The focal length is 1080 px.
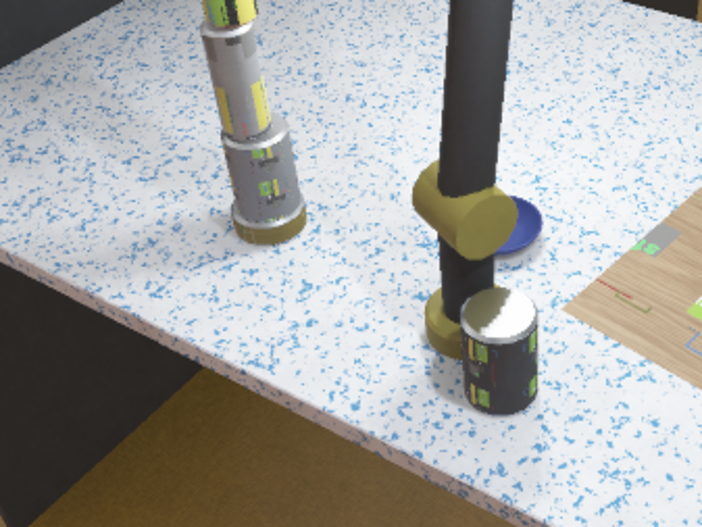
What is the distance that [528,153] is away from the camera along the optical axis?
1.366 metres

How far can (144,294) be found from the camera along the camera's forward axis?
124.4 cm

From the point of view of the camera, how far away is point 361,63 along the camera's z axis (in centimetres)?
156.6

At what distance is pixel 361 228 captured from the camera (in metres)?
1.290

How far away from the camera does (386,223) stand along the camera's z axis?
1291mm

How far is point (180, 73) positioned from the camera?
5.214 feet
